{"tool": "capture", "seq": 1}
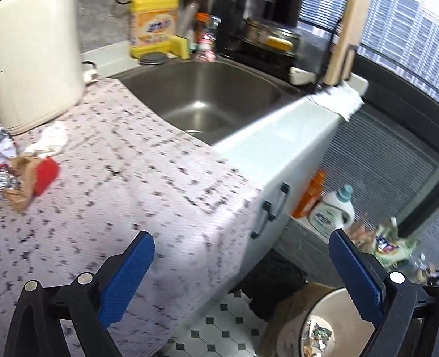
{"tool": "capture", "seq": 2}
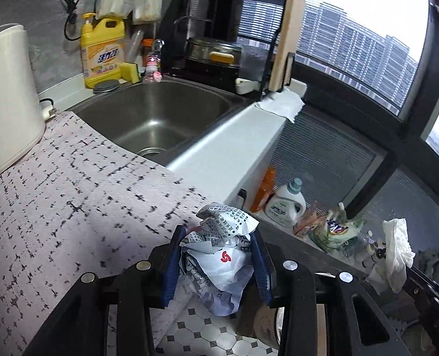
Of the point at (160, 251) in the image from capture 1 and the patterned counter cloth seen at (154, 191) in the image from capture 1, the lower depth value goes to the point at (160, 251) in the image from capture 1.
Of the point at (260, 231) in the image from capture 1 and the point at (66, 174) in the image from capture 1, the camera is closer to the point at (66, 174) in the image from capture 1.
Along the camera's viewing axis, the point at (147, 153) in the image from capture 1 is 27.9 centimetres out.
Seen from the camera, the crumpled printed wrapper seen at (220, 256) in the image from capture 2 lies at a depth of 9.6 centimetres.
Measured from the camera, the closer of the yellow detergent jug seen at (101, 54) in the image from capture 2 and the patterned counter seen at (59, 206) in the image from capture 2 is the patterned counter.
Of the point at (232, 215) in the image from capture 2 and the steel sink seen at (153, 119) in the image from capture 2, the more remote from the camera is the steel sink seen at (153, 119) in the image from capture 2.
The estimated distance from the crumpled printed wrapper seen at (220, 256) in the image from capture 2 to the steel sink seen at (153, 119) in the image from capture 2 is 55.9 centimetres.
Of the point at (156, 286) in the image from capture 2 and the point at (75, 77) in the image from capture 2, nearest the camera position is the point at (156, 286) in the image from capture 2.
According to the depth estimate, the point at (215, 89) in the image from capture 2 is 48.8 centimetres from the camera.
